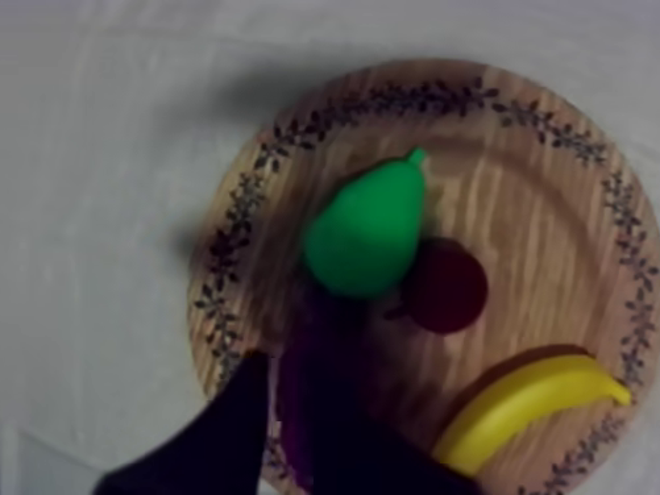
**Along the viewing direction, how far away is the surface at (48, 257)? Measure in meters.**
Maybe 0.337m.

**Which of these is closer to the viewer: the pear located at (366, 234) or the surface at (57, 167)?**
Looks like the pear located at (366, 234).

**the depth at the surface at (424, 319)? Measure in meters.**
0.269m or so.

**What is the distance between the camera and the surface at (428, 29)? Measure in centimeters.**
That's 30.0cm.

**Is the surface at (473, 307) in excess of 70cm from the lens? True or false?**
False

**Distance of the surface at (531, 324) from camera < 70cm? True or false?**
True

